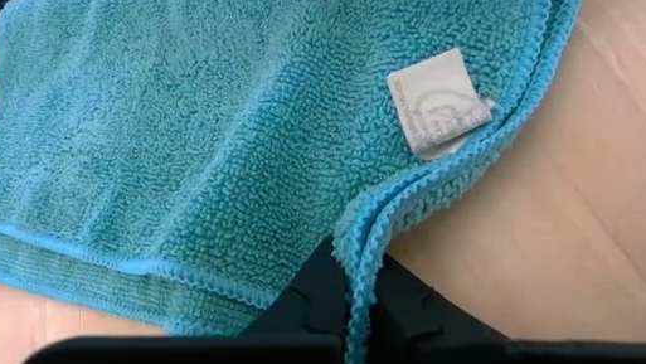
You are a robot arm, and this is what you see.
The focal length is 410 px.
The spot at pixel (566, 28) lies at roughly 4.0 in from the camera.
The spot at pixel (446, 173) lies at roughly 3.7 in from the camera.
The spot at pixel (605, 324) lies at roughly 3.3 in from the camera.
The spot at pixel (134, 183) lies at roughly 6.0 in from the camera.
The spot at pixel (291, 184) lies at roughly 4.6 in from the camera.
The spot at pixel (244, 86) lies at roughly 5.6 in from the camera.
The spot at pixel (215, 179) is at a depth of 4.7 in.
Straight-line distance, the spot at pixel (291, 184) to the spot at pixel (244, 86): 1.8 in.
